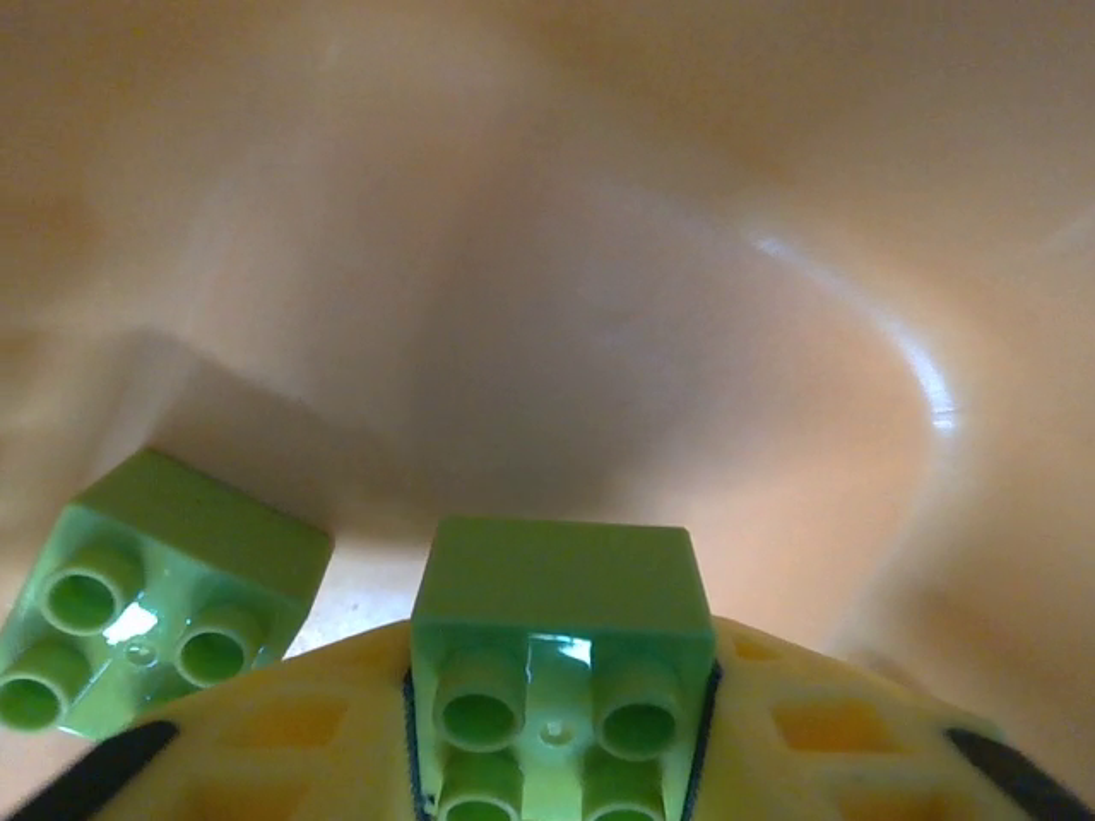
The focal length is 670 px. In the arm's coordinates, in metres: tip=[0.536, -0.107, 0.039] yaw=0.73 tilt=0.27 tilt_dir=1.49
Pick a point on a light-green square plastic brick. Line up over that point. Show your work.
Light-green square plastic brick: pixel (563, 657)
Where the gripper would land: (556, 654)
Offset right in the image ~ -0.002 m
Offset up in the image ~ 0.011 m
Image right, in the arm's axes = (cos(yaw), sin(yaw)) = (cos(0.73), sin(0.73)) = (0.745, 0.667)
Image up, in the arm's axes = (-sin(yaw), cos(yaw)) = (-0.667, 0.745)
Move = offset right * image right + offset up * image up = -0.002 * (0.745, 0.667) + 0.011 * (-0.667, 0.745) = (-0.009, 0.007) m
New position = tip + move = (0.536, -0.107) + (-0.009, 0.007) = (0.527, -0.100) m
Distance to move = sqrt((-0.009)**2 + 0.007**2) = 0.011 m
Lined up before the move (within 0.02 m)? 0.011 < 0.02, so yes
